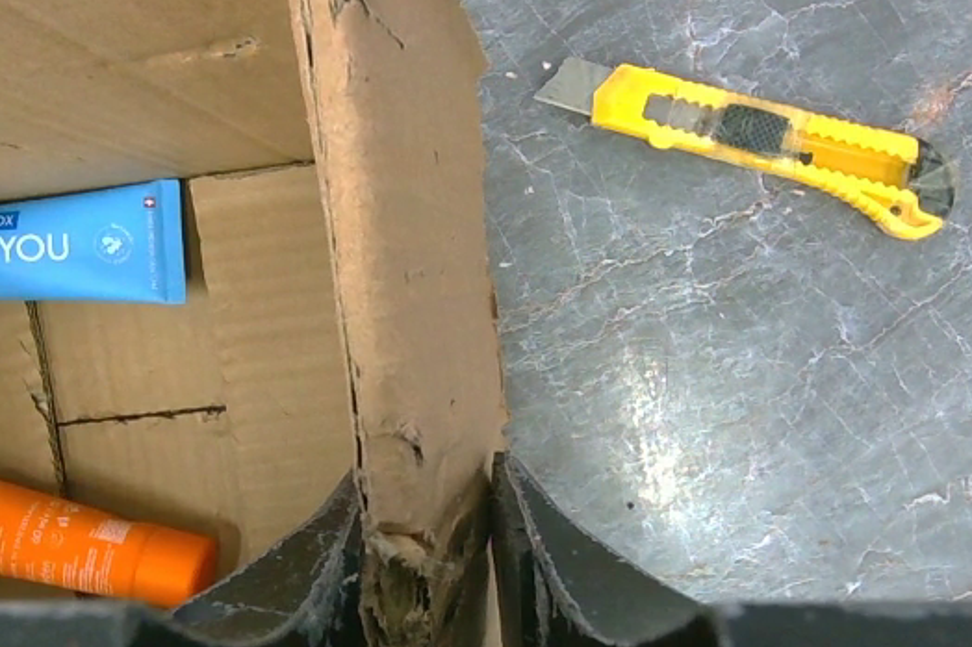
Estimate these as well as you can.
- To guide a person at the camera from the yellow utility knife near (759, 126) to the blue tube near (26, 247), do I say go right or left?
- Left
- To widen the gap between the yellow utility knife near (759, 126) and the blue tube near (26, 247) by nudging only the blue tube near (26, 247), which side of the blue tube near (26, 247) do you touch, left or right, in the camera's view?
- Right
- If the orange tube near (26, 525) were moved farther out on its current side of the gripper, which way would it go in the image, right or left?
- Left
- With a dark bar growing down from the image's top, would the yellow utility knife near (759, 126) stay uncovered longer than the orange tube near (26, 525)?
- No
